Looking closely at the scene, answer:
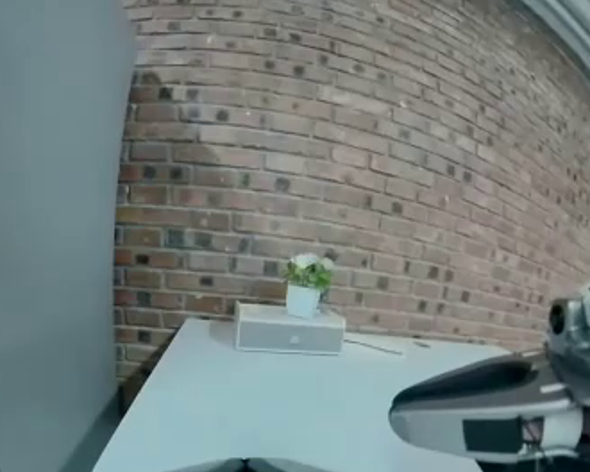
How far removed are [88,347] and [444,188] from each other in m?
1.10

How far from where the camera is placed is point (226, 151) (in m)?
0.73

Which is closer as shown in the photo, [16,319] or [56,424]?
[16,319]

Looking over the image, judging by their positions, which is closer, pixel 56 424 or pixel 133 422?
pixel 133 422

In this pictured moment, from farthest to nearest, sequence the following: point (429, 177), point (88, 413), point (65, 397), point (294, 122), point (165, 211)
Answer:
point (429, 177), point (294, 122), point (165, 211), point (88, 413), point (65, 397)

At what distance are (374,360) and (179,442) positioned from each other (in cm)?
48.8

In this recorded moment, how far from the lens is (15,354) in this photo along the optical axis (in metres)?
0.21

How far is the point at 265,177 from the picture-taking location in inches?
29.70

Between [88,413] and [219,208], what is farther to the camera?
[219,208]

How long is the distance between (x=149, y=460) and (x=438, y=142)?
108.4 cm

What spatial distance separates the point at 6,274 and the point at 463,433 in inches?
18.13

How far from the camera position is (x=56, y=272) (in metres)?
0.34

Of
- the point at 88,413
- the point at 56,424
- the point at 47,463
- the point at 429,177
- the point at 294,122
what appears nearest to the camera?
the point at 47,463

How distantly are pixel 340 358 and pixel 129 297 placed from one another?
585mm

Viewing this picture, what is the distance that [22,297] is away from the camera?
24.4 centimetres

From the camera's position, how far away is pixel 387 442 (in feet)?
0.94

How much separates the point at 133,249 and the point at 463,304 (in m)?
1.10

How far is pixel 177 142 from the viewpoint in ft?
2.30

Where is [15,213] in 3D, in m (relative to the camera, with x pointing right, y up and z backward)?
(-0.343, 0.057, -0.241)

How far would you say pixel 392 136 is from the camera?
0.85 meters

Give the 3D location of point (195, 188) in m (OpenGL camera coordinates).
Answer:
(-0.258, 0.136, -0.708)

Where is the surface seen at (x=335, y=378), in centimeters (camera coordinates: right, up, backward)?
(8.4, -25.8, -45.9)

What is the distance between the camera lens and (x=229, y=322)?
2.279 feet
